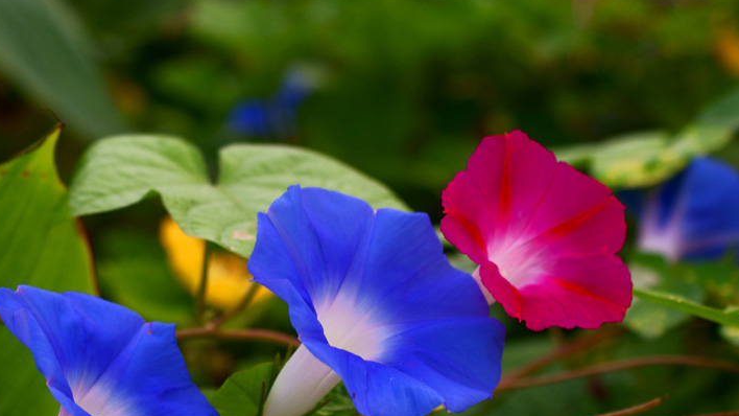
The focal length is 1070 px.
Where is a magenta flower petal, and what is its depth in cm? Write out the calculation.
Position in the image: (540, 234)
Endpoints: (472, 157), (615, 320)
Span in the image = sqrt((615 - 472)^2 + (320 - 157)^2) = 217 px
True span: about 5.2 cm
Distance from the camera = focal length * true span / span in the image = 1070 * 5.2 / 217 = 25.6 cm
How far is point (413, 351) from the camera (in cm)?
24.3
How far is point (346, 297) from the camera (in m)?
0.25
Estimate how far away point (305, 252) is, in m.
0.24
